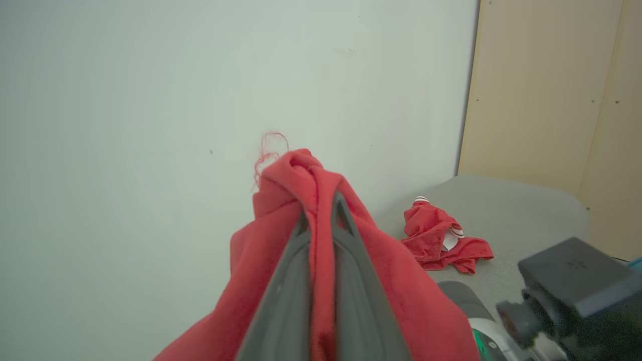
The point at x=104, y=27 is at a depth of 14 inches.
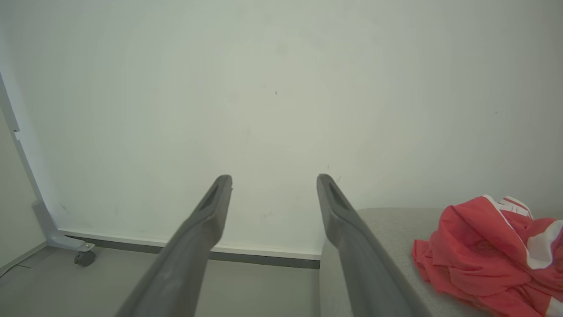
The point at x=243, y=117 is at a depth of 24 inches.
